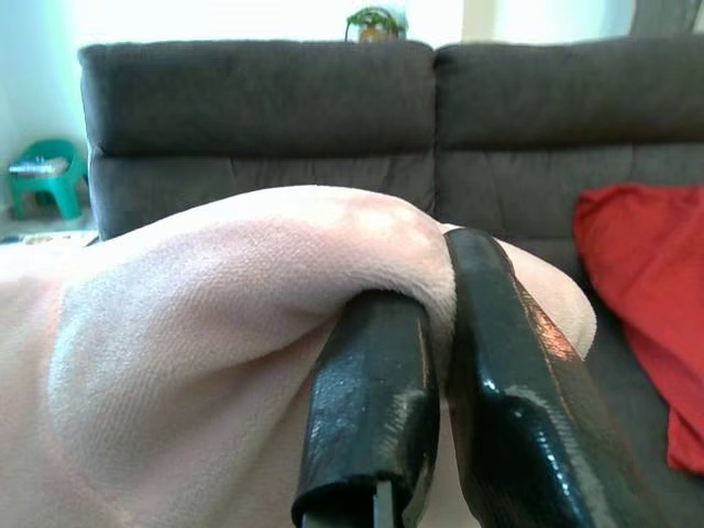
**Report the depth value at the spot at 570,254. A rough figure will do.**
910 millimetres.

**I need to know which is nearer the camera, the spot at 103,76 or the spot at 174,510.**
The spot at 174,510.

**How far is the spot at 400,140 from me, looking through this camera? A rough figure will do.**
884 millimetres.

**How far from the spot at 275,452 is the spot at 432,142? A rough figure will do.**
879 millimetres.

